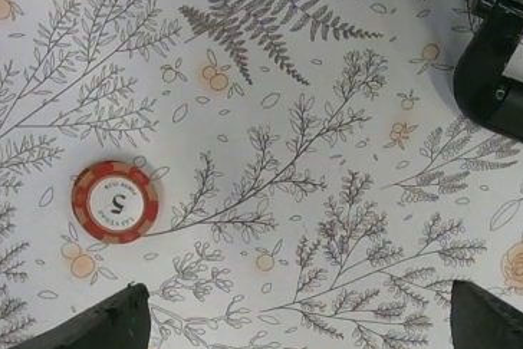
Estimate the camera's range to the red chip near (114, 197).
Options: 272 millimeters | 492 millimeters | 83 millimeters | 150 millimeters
272 millimeters
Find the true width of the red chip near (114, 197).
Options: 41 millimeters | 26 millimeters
41 millimeters
